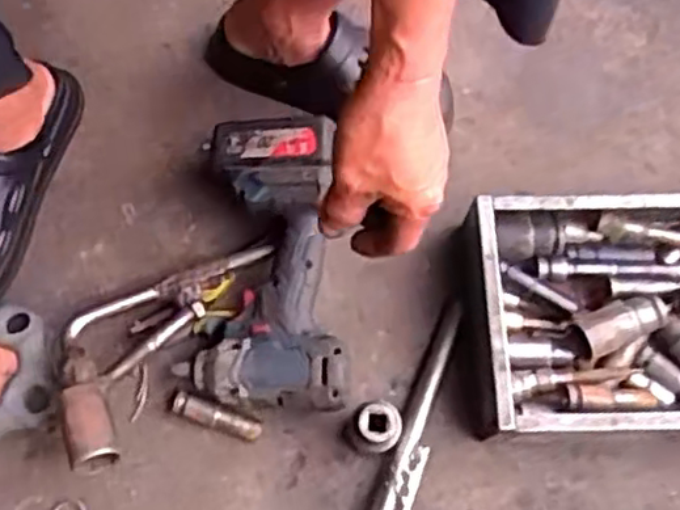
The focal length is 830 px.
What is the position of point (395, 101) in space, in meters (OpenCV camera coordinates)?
(0.028, -0.081, 0.435)

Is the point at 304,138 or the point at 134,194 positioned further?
the point at 134,194

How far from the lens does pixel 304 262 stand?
0.71 meters

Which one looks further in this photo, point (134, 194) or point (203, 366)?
point (134, 194)

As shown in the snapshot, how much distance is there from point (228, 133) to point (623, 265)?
37.0cm

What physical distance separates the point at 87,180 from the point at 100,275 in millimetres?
101

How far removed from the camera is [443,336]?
75.5 cm

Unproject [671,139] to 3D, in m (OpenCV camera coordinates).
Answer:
(0.328, -0.116, 0.839)

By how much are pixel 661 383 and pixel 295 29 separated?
445 mm

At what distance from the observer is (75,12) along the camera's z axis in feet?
2.78

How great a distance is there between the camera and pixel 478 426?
2.495 ft

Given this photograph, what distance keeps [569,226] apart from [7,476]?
21.27 inches

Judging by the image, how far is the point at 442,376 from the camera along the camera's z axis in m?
0.74

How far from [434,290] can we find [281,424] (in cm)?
19.1

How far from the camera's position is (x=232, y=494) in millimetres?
710

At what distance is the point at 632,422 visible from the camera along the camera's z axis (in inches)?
26.56

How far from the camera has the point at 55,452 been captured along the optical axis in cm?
71.1

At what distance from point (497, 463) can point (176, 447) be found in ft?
0.91

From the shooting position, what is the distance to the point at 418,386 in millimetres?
736

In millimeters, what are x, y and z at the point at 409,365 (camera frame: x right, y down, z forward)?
(60, 98, 755)
